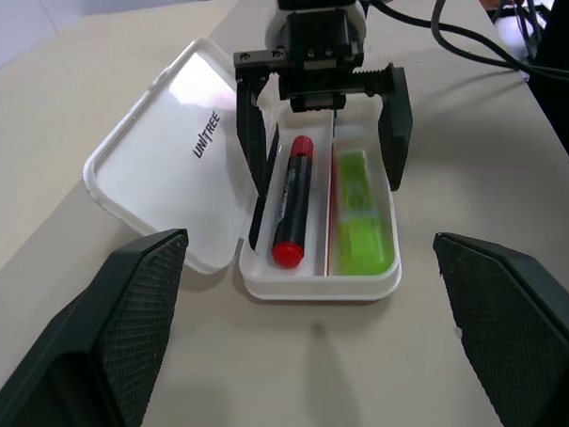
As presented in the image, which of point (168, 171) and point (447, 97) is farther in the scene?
point (447, 97)

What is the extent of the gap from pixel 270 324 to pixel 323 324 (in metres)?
0.03

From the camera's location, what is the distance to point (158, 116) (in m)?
0.22

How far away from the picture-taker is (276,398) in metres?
0.17

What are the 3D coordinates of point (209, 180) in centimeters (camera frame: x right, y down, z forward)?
(-4.8, -2.1, 23.8)

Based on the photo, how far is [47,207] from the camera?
327 millimetres

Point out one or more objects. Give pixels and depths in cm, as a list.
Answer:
- lime-green marker (357,227): 21.5 cm
- red marker (293,200): 23.4 cm

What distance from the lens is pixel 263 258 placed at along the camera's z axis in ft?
0.73

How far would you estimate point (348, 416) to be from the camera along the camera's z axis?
0.506 ft

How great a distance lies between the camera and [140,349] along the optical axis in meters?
0.07

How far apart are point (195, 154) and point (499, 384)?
0.20 metres

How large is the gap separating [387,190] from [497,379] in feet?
0.55

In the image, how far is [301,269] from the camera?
215 millimetres

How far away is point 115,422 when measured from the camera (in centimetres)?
6.3

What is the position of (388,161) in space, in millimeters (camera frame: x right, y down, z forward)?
(59, -29, 210)

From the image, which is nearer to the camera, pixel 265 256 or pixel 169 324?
pixel 169 324

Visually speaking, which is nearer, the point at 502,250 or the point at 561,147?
the point at 502,250

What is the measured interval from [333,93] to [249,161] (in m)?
0.07
